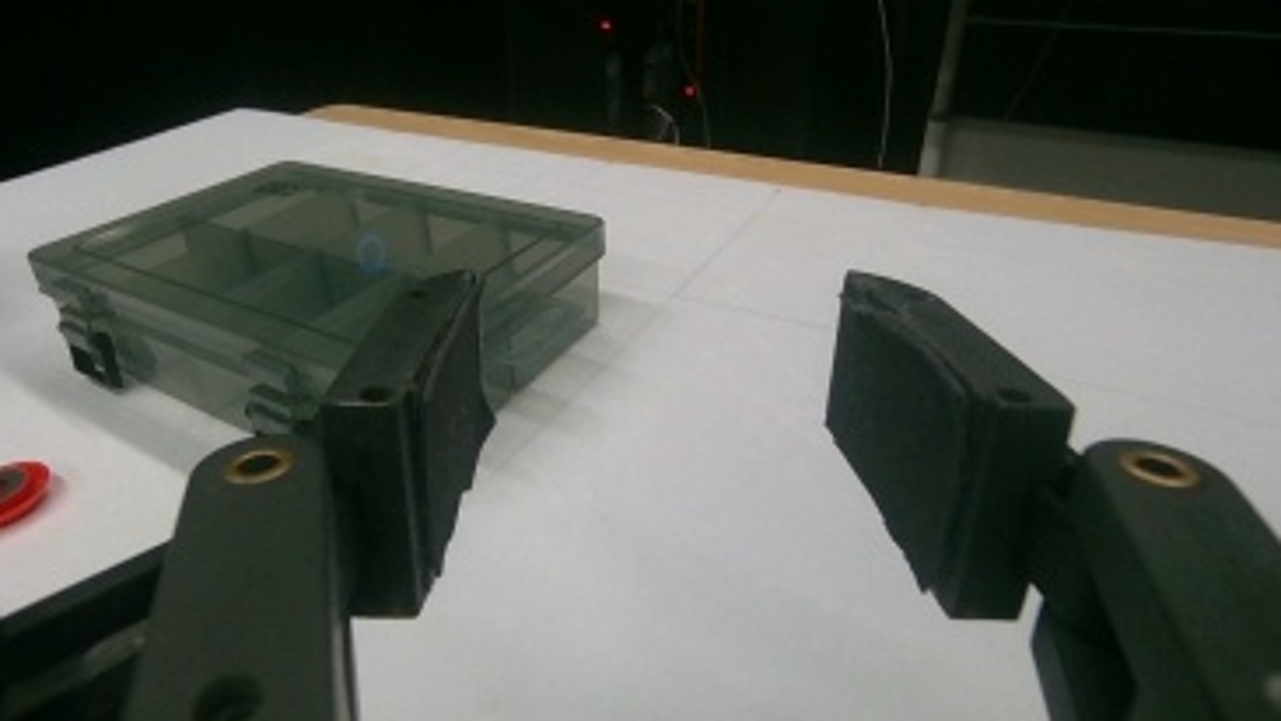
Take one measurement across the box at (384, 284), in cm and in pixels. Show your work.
True span ≈ 21.1 cm
Opposite edges: (59, 326), (601, 257)
Span in pixels = √((601 − 59)² + (326 − 257)²) = 546 px
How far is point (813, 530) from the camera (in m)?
0.221
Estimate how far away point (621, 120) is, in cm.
193.6
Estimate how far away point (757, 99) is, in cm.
178.5
